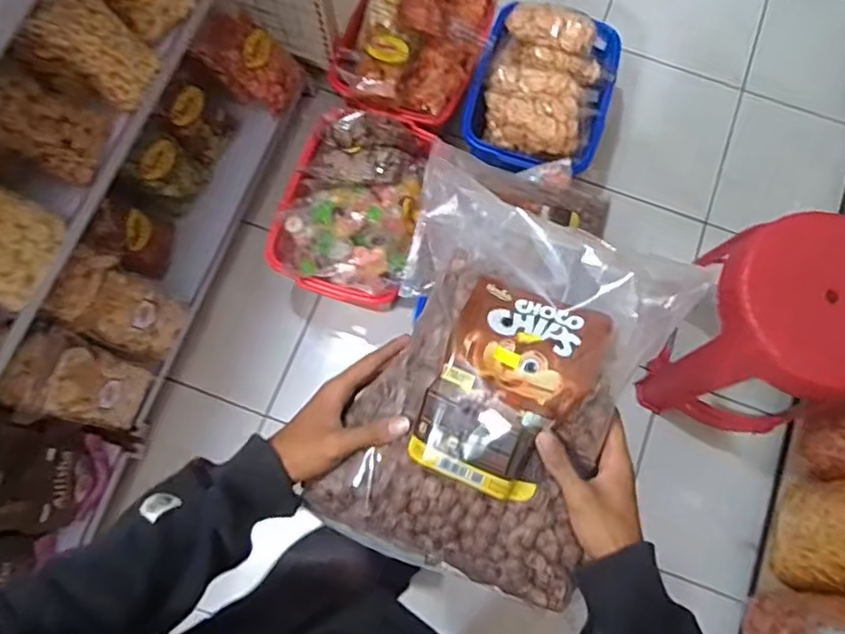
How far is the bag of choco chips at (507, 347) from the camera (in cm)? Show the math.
Opposite edges: (570, 201), (406, 561)
True span ≈ 33.2 cm
Apparent span = sqrt((570 - 406)^2 + (561 - 201)^2) = 396 px
Focal length ≈ 650 px
Depth = focal length * true span / apparent span = 650 * 33.2 / 396 = 54.5 cm
